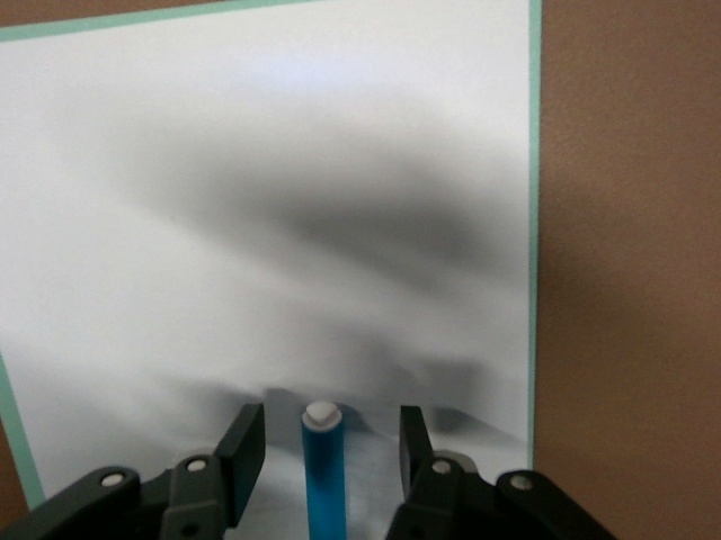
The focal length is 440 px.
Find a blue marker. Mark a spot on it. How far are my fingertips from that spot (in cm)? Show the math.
Where the fingertips would meet: pixel (334, 430), depth ≈ 16.4 cm
Blue marker: pixel (323, 471), depth ≈ 16.6 cm
Ahead = object depth − fingertip depth = 16.6 − 16.4 = 0.2 cm
Right of the fingertips ≈ -0.4 cm
Down from the fingertips ≈ 1.7 cm
Total distance = √(ahead² + right² + down²) = √(0.2² + (-0.4)² + 1.7²) = 1.8 cm
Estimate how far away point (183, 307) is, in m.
0.167
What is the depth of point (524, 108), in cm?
14.1
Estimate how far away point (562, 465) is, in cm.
17.4
